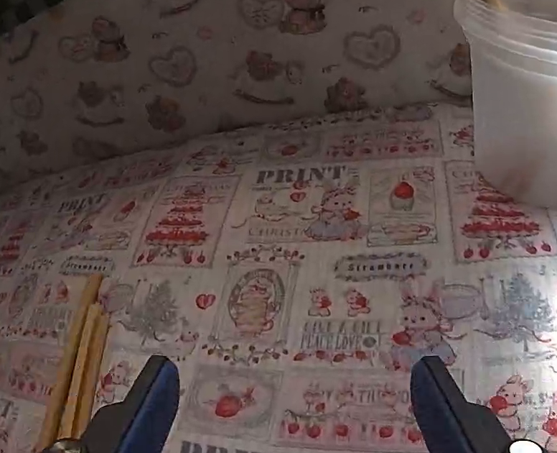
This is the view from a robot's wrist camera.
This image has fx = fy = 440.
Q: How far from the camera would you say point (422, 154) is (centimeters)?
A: 24.6 cm
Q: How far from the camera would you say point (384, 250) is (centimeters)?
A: 20.9 cm
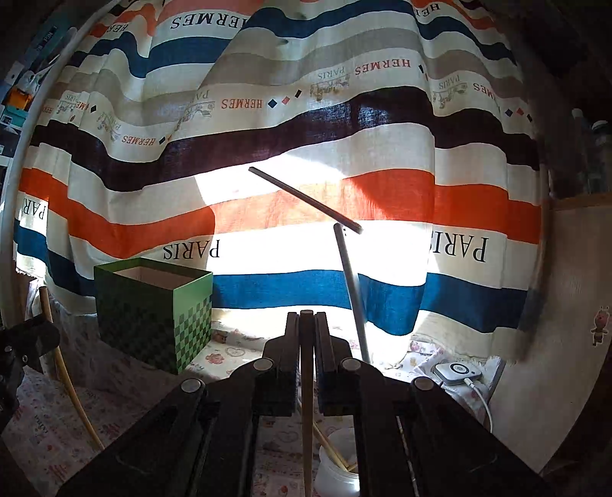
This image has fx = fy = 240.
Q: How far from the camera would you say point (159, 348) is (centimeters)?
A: 26.1 cm
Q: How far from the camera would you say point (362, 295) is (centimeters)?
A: 32.2 cm
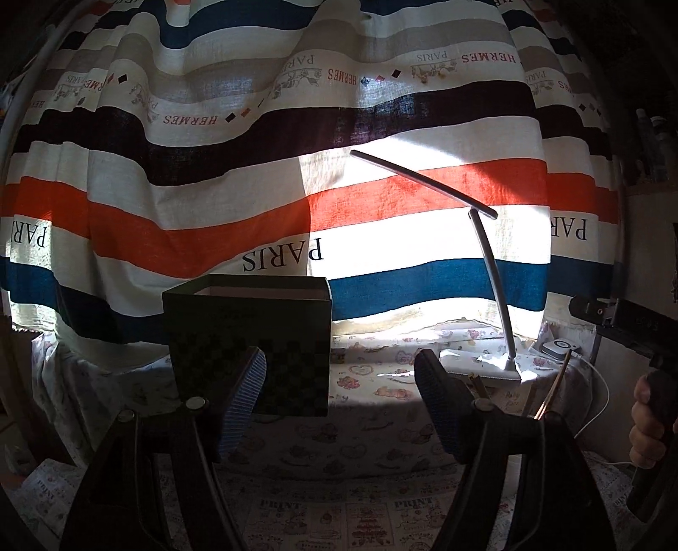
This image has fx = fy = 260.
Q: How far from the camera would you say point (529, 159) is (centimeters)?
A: 24.4 cm
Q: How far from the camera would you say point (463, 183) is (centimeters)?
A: 32.8 cm
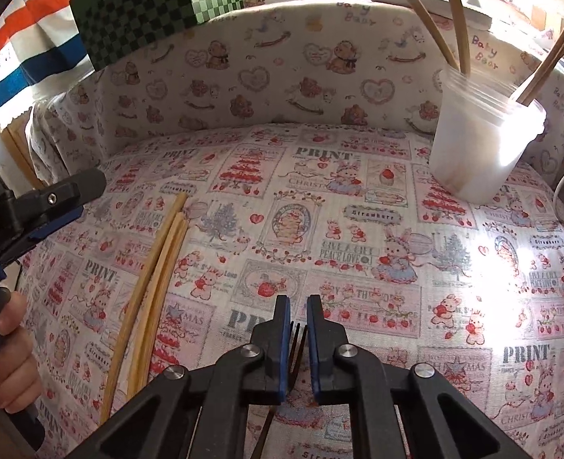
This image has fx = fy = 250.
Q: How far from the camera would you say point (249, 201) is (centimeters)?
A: 19.8 cm
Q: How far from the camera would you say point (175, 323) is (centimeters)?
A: 14.2 cm
